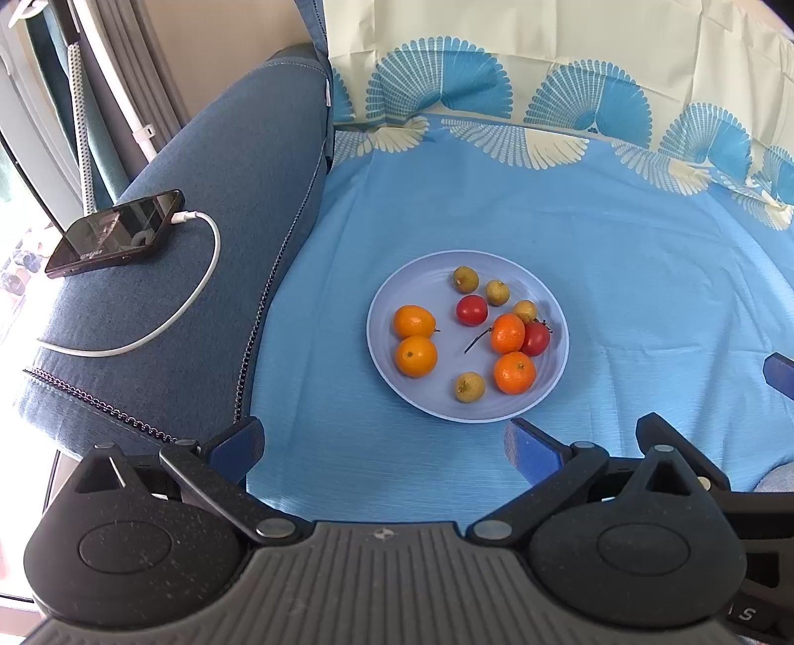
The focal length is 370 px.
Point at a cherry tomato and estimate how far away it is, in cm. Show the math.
Pixel: (472, 307)
Edges: (455, 310), (487, 310)
Apparent size = 487 − 455 = 32 px
Physical size ≈ 3.1 cm
Distance from the camera = focal length × physical size / apparent size = 370 × 3.1 / 32 = 35.8 cm
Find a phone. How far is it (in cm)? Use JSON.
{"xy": [122, 233], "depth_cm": 24.3}
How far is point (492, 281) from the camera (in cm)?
36.5
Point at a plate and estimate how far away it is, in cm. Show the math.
Pixel: (423, 283)
Edges: (368, 311), (566, 361)
Apparent size = √((566 − 368)² + (361 − 311)²) = 204 px
Physical size ≈ 19.2 cm
Distance from the camera = focal length × physical size / apparent size = 370 × 19.2 / 204 = 34.8 cm
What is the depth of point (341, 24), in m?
0.45
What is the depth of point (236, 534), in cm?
6.0
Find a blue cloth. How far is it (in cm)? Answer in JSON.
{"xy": [674, 292], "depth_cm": 36.1}
